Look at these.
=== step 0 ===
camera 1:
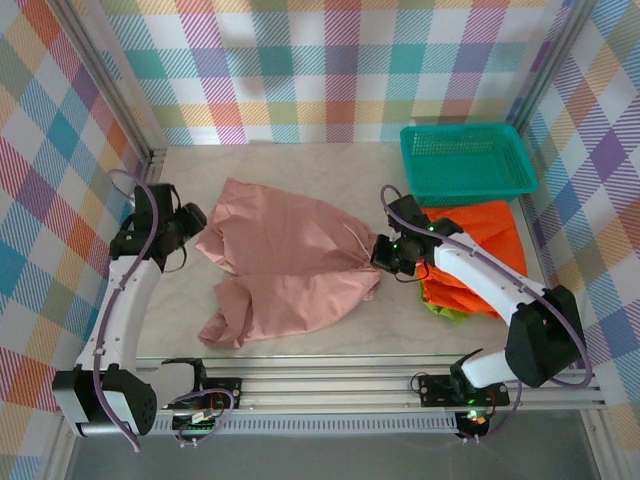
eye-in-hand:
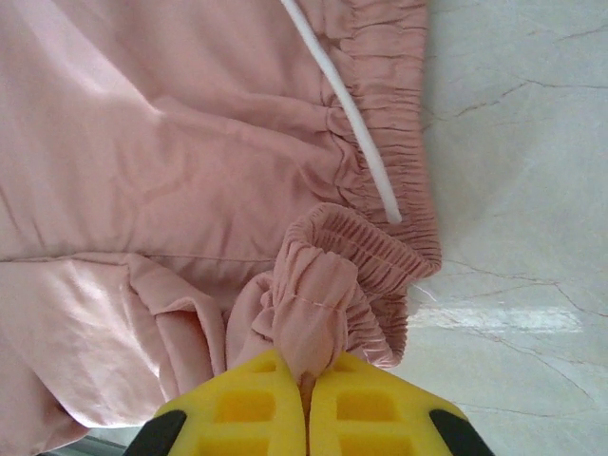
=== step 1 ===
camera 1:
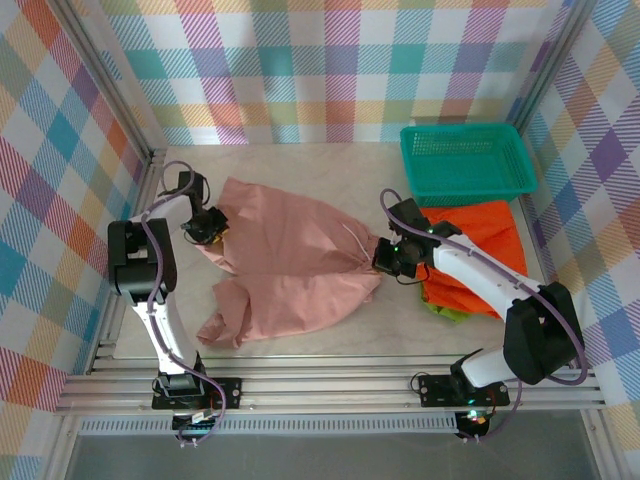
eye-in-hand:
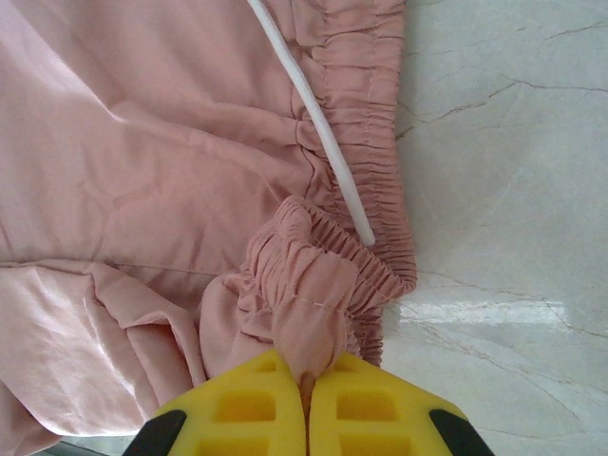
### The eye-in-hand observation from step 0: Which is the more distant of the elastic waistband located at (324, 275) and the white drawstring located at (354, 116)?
The white drawstring

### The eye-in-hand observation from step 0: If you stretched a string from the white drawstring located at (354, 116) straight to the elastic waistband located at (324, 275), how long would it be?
0.108 m

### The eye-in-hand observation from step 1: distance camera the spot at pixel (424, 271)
0.174 m

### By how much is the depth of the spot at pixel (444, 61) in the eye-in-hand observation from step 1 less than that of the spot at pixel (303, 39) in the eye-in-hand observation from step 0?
0.028 m

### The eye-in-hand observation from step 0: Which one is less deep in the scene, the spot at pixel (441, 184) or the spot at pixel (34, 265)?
The spot at pixel (441, 184)

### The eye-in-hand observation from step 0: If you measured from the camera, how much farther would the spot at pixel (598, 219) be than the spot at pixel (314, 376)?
0.075 m

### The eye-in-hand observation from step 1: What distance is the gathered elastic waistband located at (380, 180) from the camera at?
0.167 m

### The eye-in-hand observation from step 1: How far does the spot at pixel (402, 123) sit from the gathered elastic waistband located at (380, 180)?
0.026 m

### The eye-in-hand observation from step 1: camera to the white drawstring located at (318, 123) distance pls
0.166 m

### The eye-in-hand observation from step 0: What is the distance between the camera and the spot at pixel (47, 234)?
0.272 m

